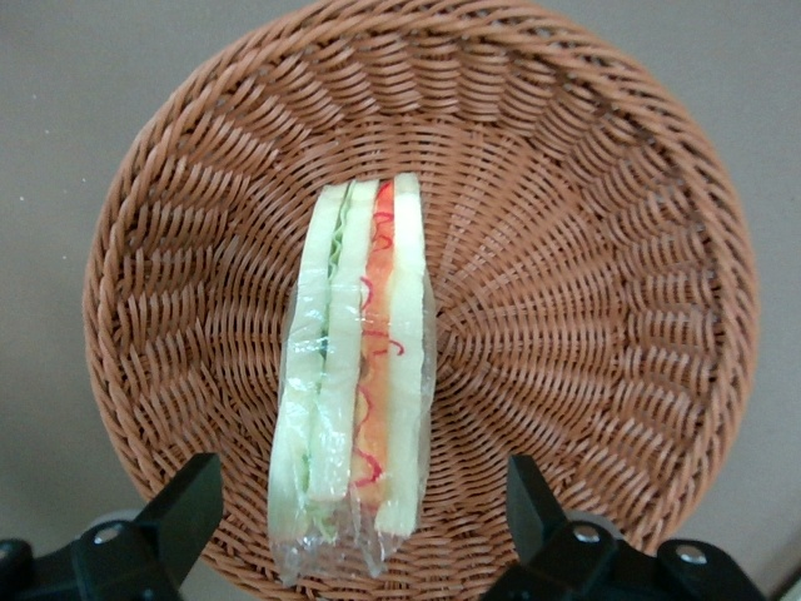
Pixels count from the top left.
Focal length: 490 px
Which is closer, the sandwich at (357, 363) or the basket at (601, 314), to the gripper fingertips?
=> The sandwich
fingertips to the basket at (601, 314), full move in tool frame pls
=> 11.4 cm to the right, 3.4 cm up, 9.0 cm forward
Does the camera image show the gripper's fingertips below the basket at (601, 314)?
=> Yes
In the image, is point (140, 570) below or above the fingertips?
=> Below
